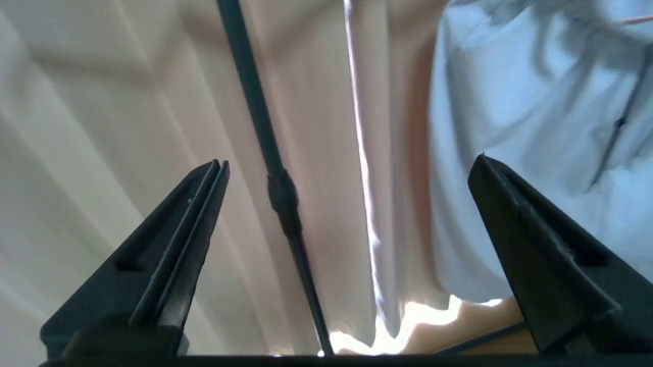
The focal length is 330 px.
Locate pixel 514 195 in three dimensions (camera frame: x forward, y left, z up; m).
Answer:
(0.134, -0.077, -0.004)

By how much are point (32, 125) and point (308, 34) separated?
406mm

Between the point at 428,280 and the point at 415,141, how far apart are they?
48.3 centimetres

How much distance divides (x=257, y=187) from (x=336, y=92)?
224 mm

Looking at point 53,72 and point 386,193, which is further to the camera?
point 386,193

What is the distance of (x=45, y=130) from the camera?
0.46 metres

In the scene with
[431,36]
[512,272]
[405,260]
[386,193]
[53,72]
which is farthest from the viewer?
[405,260]

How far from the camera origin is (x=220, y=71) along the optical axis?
48.0 centimetres

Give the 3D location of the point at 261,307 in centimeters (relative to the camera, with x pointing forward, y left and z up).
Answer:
(89.2, 16.6, -33.0)

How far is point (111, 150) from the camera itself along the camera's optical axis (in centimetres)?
48.8

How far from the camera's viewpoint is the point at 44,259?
0.59 metres

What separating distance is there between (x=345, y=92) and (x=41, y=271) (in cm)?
63.1

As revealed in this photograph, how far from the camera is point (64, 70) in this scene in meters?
0.41

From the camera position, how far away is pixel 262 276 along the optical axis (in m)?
0.80

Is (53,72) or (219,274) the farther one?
(219,274)

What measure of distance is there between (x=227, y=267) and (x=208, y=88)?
1.397 feet

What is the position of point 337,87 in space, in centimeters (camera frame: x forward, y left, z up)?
(53.3, -2.1, 15.5)

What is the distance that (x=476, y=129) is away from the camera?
47.0cm

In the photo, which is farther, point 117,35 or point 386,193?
point 386,193

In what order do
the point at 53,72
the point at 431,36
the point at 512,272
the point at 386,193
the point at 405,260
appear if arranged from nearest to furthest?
the point at 512,272 → the point at 53,72 → the point at 431,36 → the point at 386,193 → the point at 405,260

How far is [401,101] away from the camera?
0.60 metres

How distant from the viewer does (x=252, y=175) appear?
0.60m

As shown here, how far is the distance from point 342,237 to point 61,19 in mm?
599
